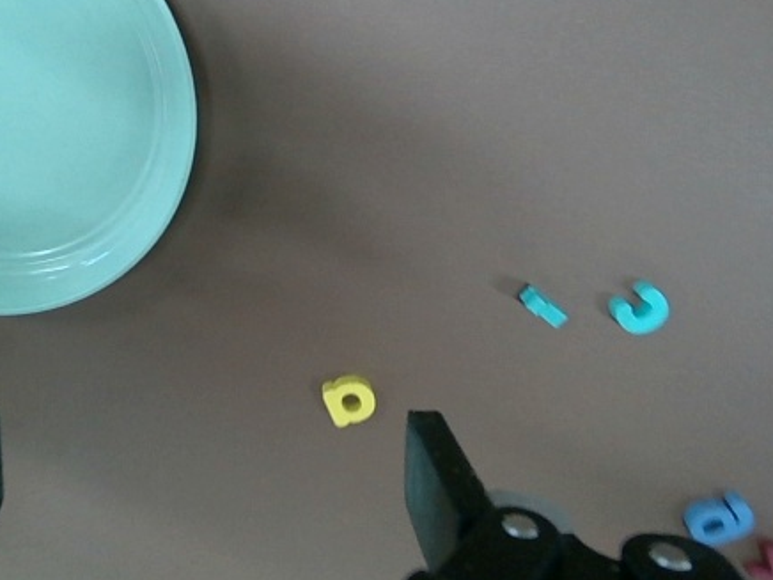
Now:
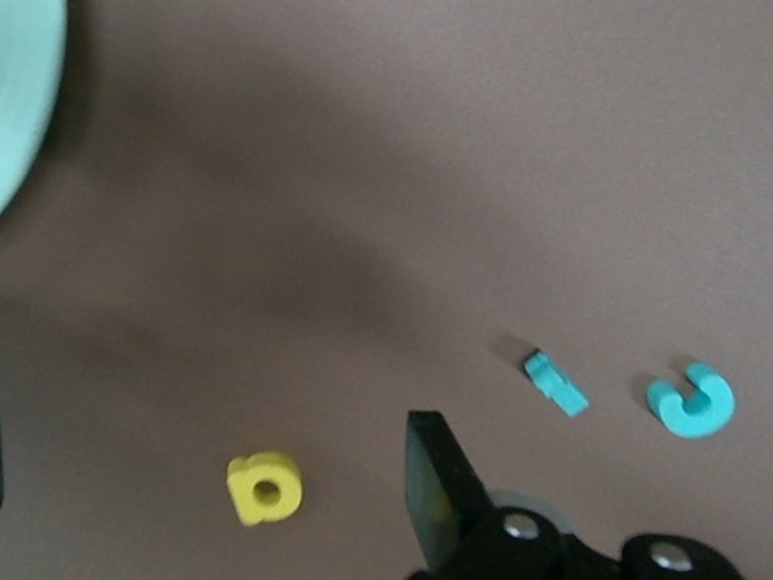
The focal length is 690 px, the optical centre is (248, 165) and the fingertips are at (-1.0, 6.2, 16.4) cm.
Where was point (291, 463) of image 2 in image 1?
[366, 381]
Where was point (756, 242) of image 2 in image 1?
[681, 178]
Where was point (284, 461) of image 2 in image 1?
[361, 379]
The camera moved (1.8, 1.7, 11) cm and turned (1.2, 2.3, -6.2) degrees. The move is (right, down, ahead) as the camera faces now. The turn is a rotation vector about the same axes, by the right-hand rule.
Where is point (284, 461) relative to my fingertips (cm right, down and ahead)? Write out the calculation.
Match in image 1: (361, 379)
Lens distortion: small
With the camera's turn undone = (361, 379) rotated by (-1.2, -2.3, 6.2) degrees = (309, 403)
Parallax in y = 403 - 461 = -58 px
Pixels from centre = 403 - 165 = 238 px
Depth = (focal length * move down - pixels from centre * move ahead) / parallax = (690 * 1.7 - 238 * 11) / (-58) = (1173 - 2618) / (-58) = -1445 / (-58) = 24.9 cm
Right of the camera = (x - centre x) * depth / focal length = (284 - 248) * 24.9 / 690 = 1.3 cm
Down from the camera = (y - centre y) * depth / focal length = (461 - 165) * 24.9 / 690 = 10.7 cm
Offset = (right, down, depth) - fingertips = (1.3, 10.7, 24.9) - (-1.0, 6.2, 16.4) = (2.3, 4.5, 8.5) cm
Between the fingers? no
